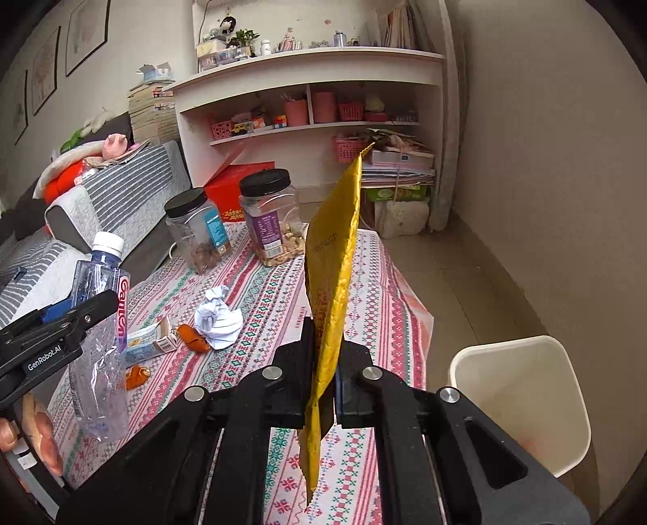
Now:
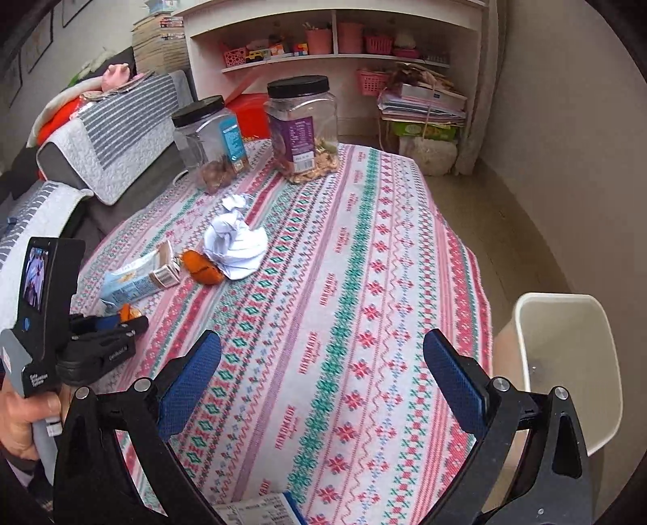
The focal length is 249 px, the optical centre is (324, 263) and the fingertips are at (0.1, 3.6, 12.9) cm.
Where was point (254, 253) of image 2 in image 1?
[233, 329]
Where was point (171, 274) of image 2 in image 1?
[170, 343]
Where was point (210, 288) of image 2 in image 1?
[200, 355]
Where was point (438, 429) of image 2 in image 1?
[370, 463]
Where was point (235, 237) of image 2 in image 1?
[217, 318]
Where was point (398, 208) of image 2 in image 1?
[350, 286]
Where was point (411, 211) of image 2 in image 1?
[361, 287]
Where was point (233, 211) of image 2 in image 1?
[213, 300]
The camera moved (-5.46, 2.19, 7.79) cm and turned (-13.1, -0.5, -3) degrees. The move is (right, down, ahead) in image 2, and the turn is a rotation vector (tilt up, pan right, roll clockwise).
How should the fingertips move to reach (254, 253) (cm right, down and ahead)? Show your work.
Match in image 1: (233, 329)
Lens distortion: too large to triangulate
Estimated depth ≈ 27.1 cm
Right of the camera = (x - centre x) · depth / focal length = (254 - 324) · 27.1 / 249 = -7.6 cm
Down from the camera = (y - centre y) · depth / focal length = (253 - 263) · 27.1 / 249 = -1.1 cm
Offset = (right, down, depth) - fingertips = (-7.6, -1.1, 27.1) - (0.1, 3.6, 12.9) = (-7.7, -4.7, 14.2) cm
Between the fingers? no
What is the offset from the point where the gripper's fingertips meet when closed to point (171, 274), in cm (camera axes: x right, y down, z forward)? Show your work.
Match in image 1: (170, 343)
Lens distortion: too large to triangulate
Estimated depth ≈ 25.2 cm
Right of the camera ≈ -17.8 cm
Down from the camera ≈ 1.3 cm
Offset = (right, down, depth) - fingertips = (-17.8, 1.3, 25.2) - (0.1, 3.6, 12.9) = (-17.9, -2.3, 12.3) cm
Between the fingers? no
